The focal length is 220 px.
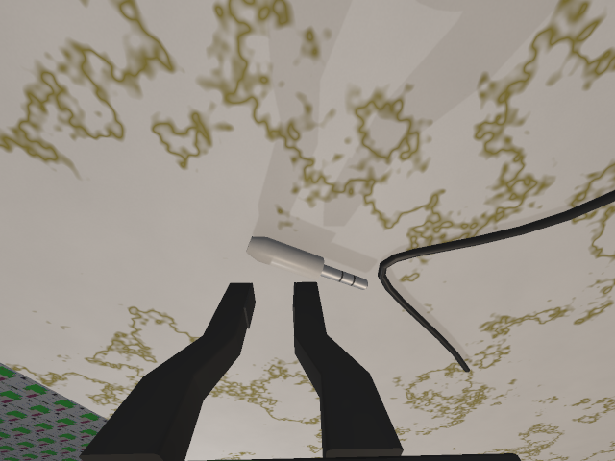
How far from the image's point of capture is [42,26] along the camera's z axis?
7.4cm

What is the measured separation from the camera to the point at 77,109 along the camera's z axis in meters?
0.086

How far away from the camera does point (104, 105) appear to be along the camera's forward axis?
8.5cm

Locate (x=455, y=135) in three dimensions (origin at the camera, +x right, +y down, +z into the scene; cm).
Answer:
(6.2, -4.0, 9.4)

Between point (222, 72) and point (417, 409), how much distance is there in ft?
1.023

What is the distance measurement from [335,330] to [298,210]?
0.097 meters

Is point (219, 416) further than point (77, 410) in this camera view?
No

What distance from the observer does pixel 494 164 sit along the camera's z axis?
10.0 cm

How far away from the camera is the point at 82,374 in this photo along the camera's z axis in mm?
179

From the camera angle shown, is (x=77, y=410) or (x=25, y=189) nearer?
(x=25, y=189)

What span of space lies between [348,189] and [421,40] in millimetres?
58

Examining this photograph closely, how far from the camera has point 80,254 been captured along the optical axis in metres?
0.120

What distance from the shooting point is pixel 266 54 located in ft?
0.258

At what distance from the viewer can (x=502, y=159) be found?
9.9 cm

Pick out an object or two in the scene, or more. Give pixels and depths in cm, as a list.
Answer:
- plug [299, 261]: 11.1 cm

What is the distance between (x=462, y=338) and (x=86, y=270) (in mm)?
250

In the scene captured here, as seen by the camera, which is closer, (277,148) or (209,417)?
(277,148)

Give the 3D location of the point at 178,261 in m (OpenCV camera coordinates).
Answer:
(-0.072, 0.017, 0.124)
